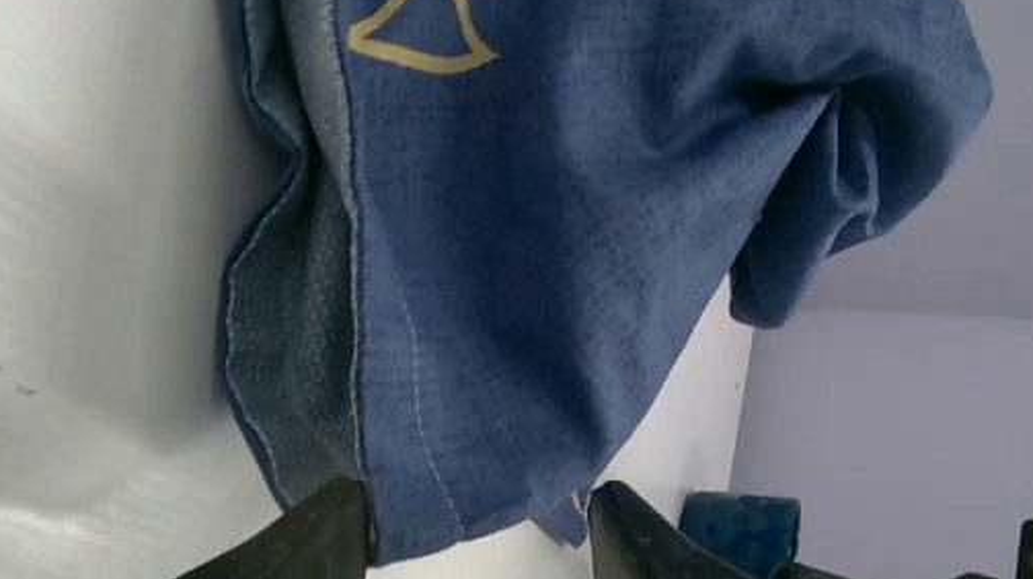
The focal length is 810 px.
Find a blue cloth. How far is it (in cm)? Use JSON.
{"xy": [553, 120], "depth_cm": 16.7}
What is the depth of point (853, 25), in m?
0.176
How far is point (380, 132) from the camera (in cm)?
16.7
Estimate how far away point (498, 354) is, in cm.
17.0
